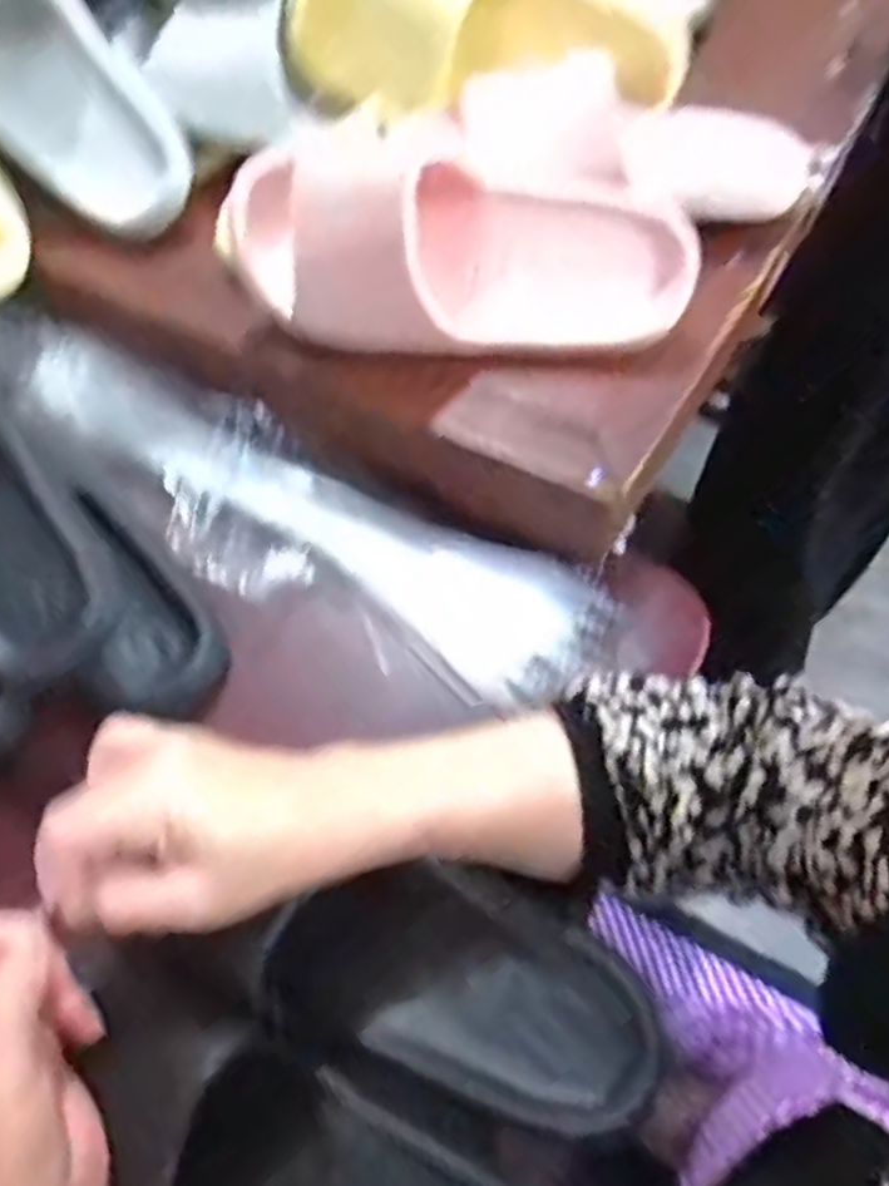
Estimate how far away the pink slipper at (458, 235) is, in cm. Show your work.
Opposite edges: (218, 229), (699, 244)
Actual size parallel to the image plane: about 25.9 cm
Apparent size = sqrt((699 - 218)^2 + (244 - 229)^2) = 481 px
Focal length: about 820 px
Distance = focal length * actual size / apparent size = 820 * 25.9 / 481 = 44.2 cm
